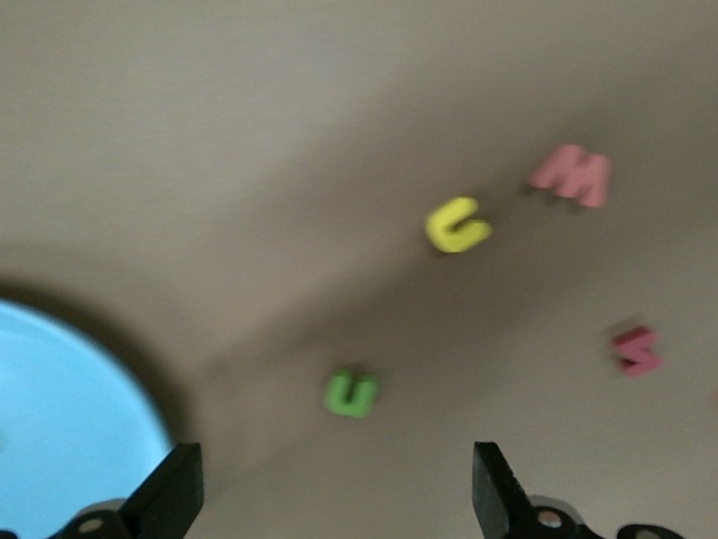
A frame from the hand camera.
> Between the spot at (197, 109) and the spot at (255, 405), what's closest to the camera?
The spot at (197, 109)
